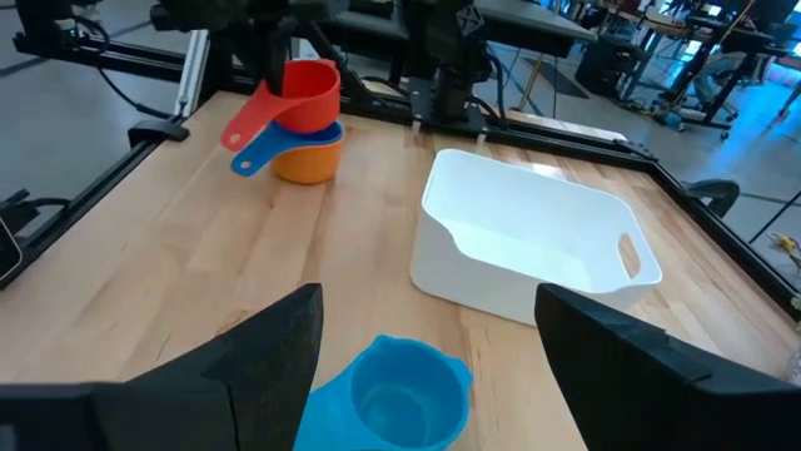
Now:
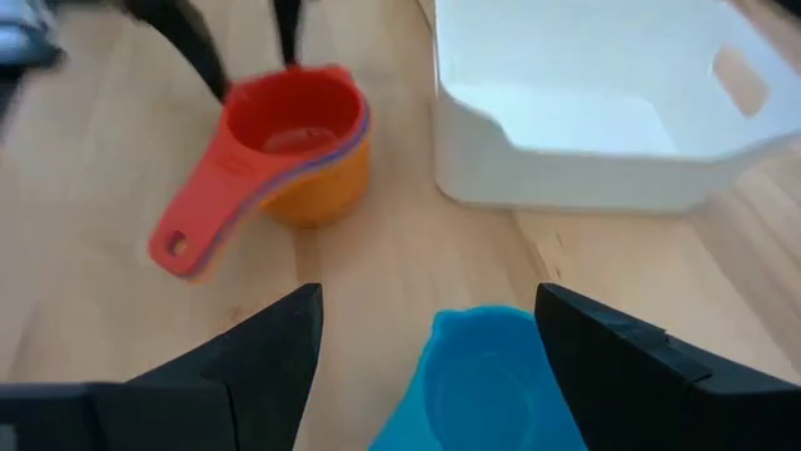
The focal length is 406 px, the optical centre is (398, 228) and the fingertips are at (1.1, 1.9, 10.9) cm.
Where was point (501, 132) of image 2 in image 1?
[452, 240]
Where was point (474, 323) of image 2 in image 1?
[403, 351]
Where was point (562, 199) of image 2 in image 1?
[494, 305]
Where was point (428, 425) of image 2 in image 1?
[355, 411]
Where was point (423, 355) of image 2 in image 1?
[360, 356]
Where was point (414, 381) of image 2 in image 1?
[347, 370]
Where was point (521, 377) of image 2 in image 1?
[427, 403]
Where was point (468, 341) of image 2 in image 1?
[394, 365]
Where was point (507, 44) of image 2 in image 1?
[482, 199]
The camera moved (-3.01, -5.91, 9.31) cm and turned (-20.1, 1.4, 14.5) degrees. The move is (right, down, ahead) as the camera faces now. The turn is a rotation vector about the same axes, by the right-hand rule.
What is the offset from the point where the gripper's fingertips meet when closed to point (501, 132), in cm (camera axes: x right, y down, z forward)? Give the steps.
In image 1: (452, 240)
Lens distortion: small
With the camera's turn undone = (452, 240) rotated by (20.1, -1.4, -14.5) degrees = (427, 81)
Disparity in x = 427 - 501 = -74 px
Pixels from centre = 427 - 398 = 29 px
Depth = (focal length * move right - pixels from centre * move ahead) / disparity = (406 * (-3.01) - 29 * 9.31) / (-74) = (-1222.06 - 269.99) / (-74) = -1492.05 / (-74) = 20.2 cm
Right of the camera = (x - centre x) * depth / focal length = (501 - 398) * 20.2 / 406 = 5.1 cm
Down from the camera = (y - centre y) * depth / focal length = (132 - 228) * 20.2 / 406 = -4.8 cm
From the fingertips = (right, down, depth) - fingertips = (5.1, -4.8, 20.2) - (1.1, 1.9, 10.9) = (4.0, -6.7, 9.3) cm
Between the fingers? no
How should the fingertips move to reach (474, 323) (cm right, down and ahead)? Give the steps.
In image 1: (403, 351)
Lens distortion: small
With the camera's turn undone = (403, 351) rotated by (20.1, -1.4, -14.5) degrees = (405, 203)
Disparity in y = 203 - 323 = -120 px
Pixels from centre = 203 - 228 = -25 px
Depth = (focal length * move down - pixels from centre * move ahead) / disparity = (406 * (-5.91) - (-25) * 9.31) / (-120) = (-2399.46 - (-232.75)) / (-120) = -2166.71 / (-120) = 18.1 cm
Right of the camera = (x - centre x) * depth / focal length = (474 - 398) * 18.1 / 406 = 3.4 cm
Down from the camera = (y - centre y) * depth / focal length = (323 - 228) * 18.1 / 406 = 4.2 cm
From the fingertips = (right, down, depth) - fingertips = (3.4, 4.2, 18.1) - (1.1, 1.9, 10.9) = (2.3, 2.3, 7.2) cm
Between the fingers? no
